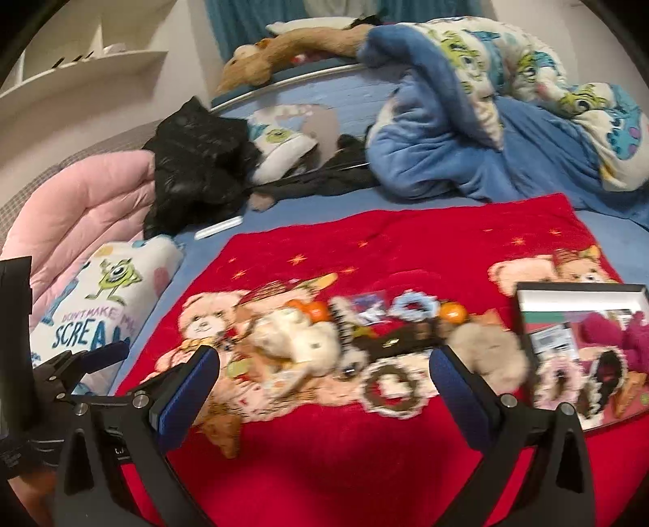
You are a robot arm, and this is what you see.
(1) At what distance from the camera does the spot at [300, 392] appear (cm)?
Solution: roughly 26.5 centimetres
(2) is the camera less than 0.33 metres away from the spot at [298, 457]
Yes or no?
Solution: yes
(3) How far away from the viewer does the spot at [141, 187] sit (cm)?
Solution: roughly 72.6 centimetres
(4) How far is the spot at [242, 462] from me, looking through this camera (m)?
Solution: roughly 0.198 metres
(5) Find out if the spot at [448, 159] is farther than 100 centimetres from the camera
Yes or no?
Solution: no
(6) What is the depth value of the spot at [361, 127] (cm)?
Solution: roughly 93.7 centimetres
